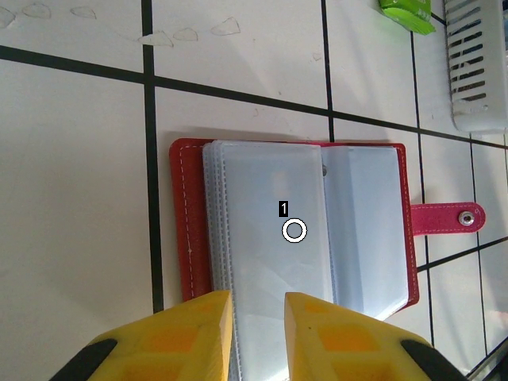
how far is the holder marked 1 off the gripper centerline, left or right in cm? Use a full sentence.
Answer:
With respect to the gripper tips, the lateral displacement of the holder marked 1 is 1.6 cm right.
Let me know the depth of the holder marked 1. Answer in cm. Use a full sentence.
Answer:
The camera is separated from the holder marked 1 by 13.2 cm.
